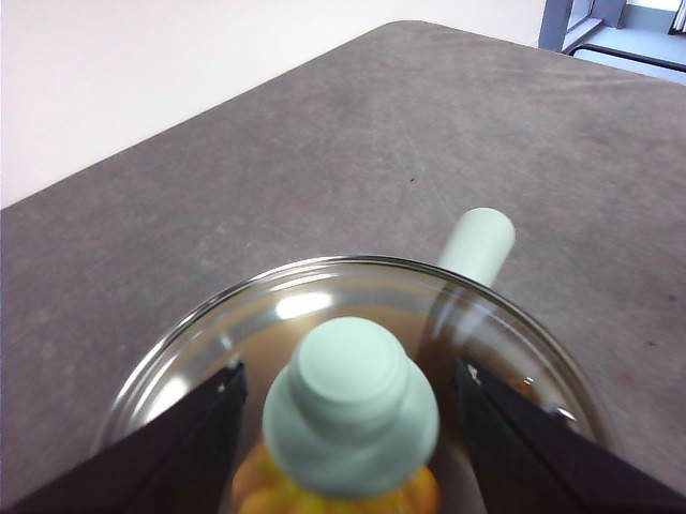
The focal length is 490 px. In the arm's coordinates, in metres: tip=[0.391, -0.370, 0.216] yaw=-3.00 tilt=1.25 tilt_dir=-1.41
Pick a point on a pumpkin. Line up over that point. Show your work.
Pumpkin: pixel (263, 489)
Where the gripper would land: (354, 374)
Error right in the image ≈ -0.035 m
Error up in the image ≈ -0.001 m
Image right, in the arm's axes = (cos(yaw), sin(yaw)) = (cos(-3.00), sin(-3.00)) = (-0.990, -0.141)
Image up, in the arm's axes = (-sin(yaw), cos(yaw)) = (0.141, -0.990)
Move = error right · image right + error up · image up = -0.035 · (-0.990, -0.141) + (-0.001) · (0.141, -0.990) = (0.035, 0.006) m
Goal = tip + move = (0.391, -0.370) + (0.035, 0.006) = (0.426, -0.364) m
Distance to move = √(0.035² + 0.006²) = 0.036 m
Lined up before moving (within 0.02 m)? 0.036 ≥ 0.02, so no
